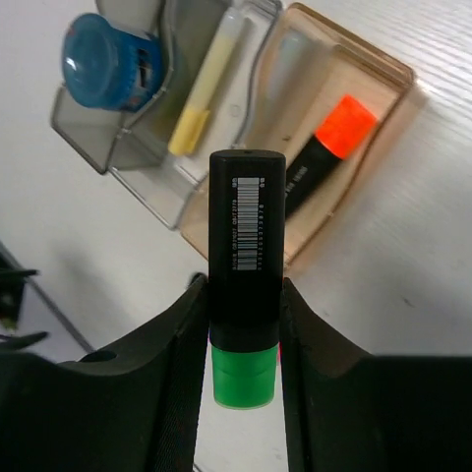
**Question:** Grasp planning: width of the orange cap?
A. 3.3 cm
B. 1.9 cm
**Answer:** A

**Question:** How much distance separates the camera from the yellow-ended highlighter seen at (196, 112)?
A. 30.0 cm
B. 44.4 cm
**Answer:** A

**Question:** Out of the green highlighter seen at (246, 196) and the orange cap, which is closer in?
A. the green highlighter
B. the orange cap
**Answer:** A

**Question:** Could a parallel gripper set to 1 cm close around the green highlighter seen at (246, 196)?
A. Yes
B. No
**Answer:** B

